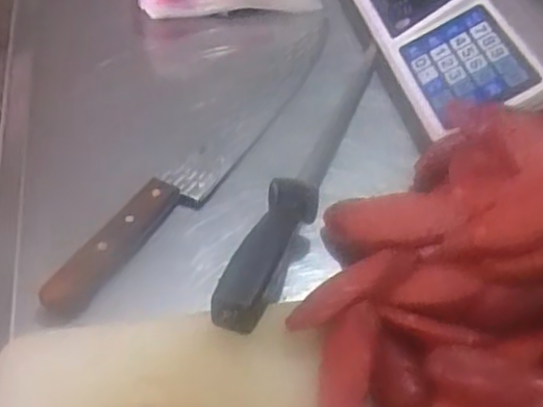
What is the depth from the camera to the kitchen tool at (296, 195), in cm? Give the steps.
Edge pixels: (376, 49), (227, 330)
Actual size parallel to the image plane: about 24.1 cm
Size in pixels = sqrt((376 - 227)^2 + (330 - 49)^2) = 318 px
Focal length: about 700 px
Distance = focal length * actual size / size in pixels = 700 * 24.1 / 318 = 53.1 cm
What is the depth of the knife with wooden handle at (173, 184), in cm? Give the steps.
Edge pixels: (42, 307), (326, 40)
Actual size parallel to the image plane: about 31.9 cm
Size in pixels = sqrt((326 - 42)^2 + (307 - 40)^2) = 390 px
Distance = focal length * actual size / size in pixels = 700 * 31.9 / 390 = 57.3 cm
